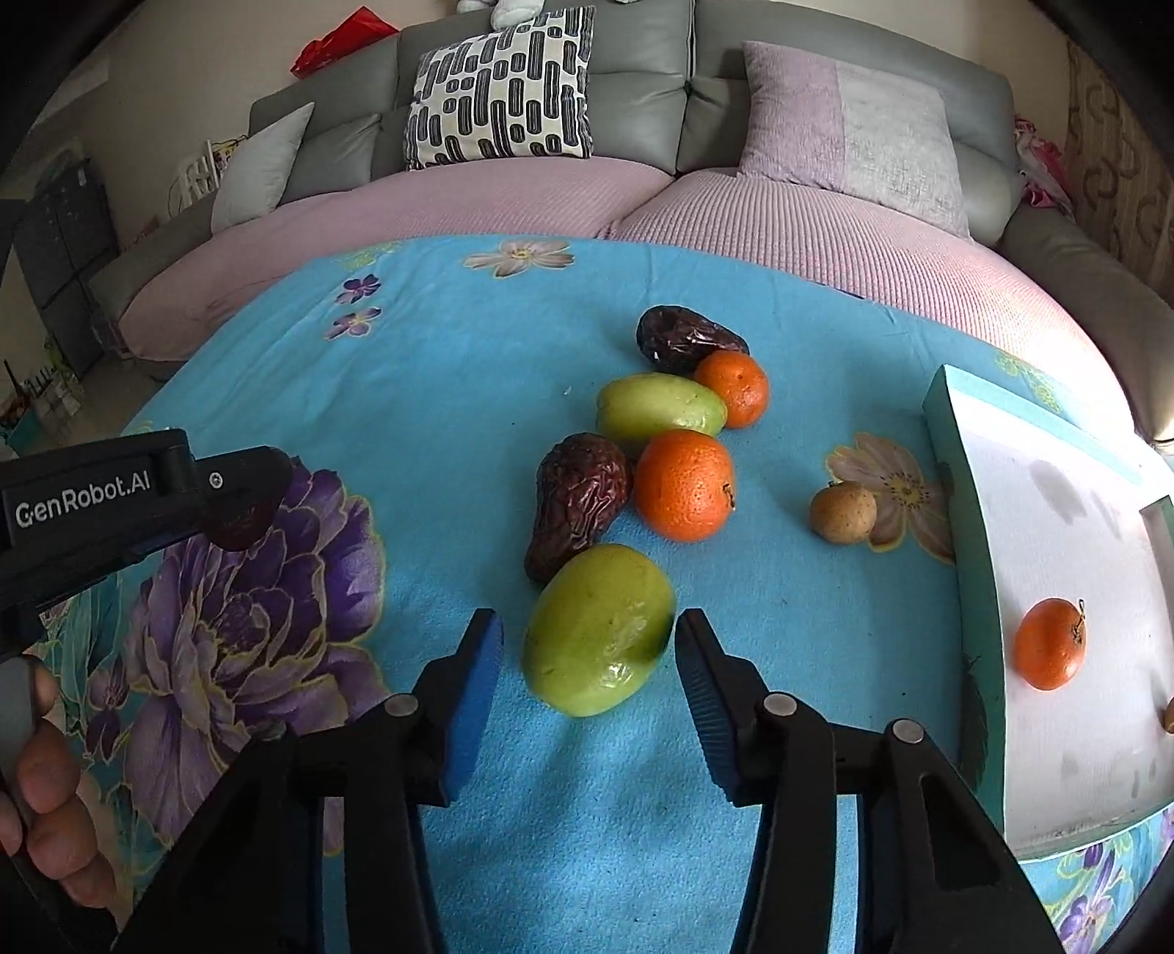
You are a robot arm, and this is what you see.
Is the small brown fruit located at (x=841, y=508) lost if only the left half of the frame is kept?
yes
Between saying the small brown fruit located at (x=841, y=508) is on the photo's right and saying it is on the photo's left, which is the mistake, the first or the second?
the second
